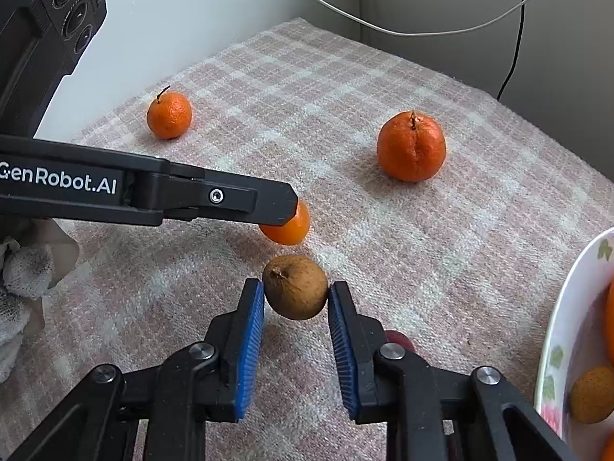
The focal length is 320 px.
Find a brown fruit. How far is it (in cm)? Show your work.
Pixel: (293, 280)
Opposite edges: (295, 254), (295, 319)
Size in pixels = 319 - 254 = 65 px
Actual size ~ 2.5 cm
Depth = focal length * actual size / size in pixels = 320 * 2.5 / 65 = 12.3 cm
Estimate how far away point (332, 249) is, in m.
0.16
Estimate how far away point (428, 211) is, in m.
0.17
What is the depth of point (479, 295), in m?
0.13
